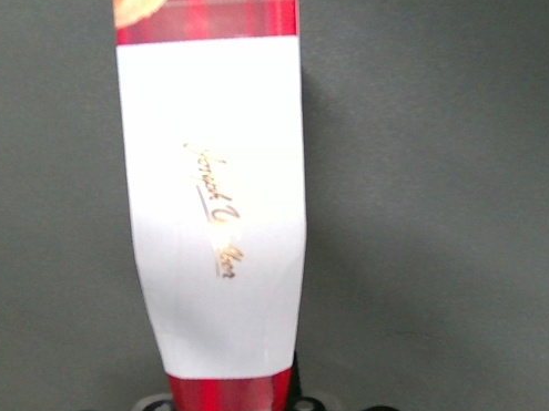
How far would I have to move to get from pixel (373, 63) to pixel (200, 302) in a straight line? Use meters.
0.124 meters
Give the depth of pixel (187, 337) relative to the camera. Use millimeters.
92 millimeters
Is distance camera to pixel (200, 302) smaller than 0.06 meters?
No
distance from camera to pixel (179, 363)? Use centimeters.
9.5 centimeters
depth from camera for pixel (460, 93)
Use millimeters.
170 millimeters
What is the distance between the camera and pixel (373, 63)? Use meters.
0.171 meters
